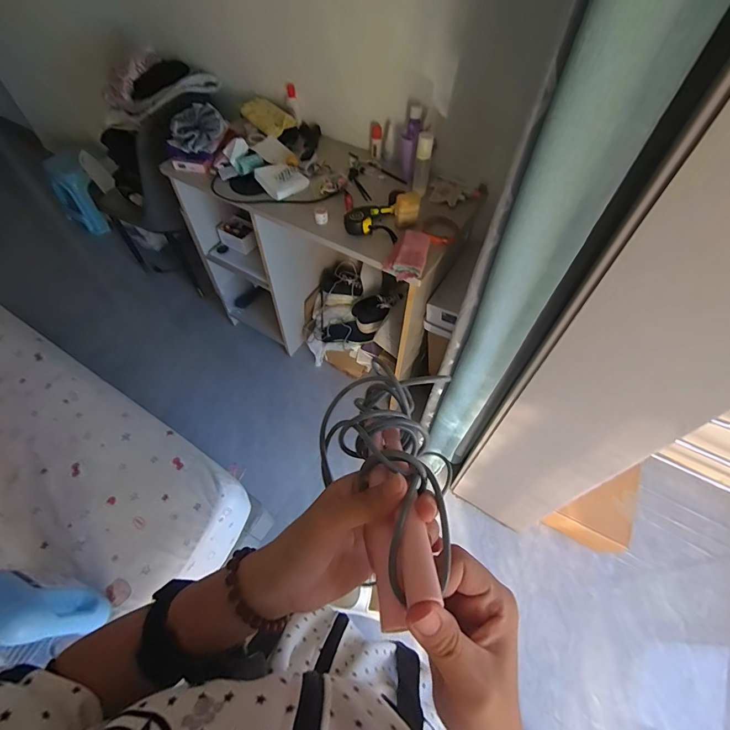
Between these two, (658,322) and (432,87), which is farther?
(432,87)

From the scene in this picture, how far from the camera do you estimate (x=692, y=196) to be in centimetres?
41.0

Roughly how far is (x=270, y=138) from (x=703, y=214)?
108.7 cm

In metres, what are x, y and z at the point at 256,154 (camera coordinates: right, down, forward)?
(-0.311, -0.604, 1.109)

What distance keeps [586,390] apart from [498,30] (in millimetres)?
832

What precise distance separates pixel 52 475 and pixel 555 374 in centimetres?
115.2

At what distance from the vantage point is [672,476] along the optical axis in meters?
1.394

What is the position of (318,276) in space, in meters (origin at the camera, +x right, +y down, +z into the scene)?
(-0.185, -0.353, 1.548)

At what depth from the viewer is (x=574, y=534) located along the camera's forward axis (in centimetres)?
127.0

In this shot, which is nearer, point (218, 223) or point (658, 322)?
point (658, 322)

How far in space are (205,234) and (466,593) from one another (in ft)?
4.776

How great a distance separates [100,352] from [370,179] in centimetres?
150.0

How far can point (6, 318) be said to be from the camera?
1132mm

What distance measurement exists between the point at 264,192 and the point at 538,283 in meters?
0.784

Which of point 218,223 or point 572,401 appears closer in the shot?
point 572,401

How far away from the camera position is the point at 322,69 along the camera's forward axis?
45.37 inches

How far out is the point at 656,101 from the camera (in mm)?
411

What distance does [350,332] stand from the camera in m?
1.512

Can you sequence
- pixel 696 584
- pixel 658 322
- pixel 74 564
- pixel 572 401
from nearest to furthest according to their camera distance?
pixel 658 322, pixel 572 401, pixel 74 564, pixel 696 584

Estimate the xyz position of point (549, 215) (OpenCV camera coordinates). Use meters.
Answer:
(0.265, -0.215, 0.555)

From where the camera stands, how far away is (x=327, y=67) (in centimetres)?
115.0

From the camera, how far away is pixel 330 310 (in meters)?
1.558

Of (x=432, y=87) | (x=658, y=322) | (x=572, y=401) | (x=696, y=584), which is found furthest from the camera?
(x=696, y=584)
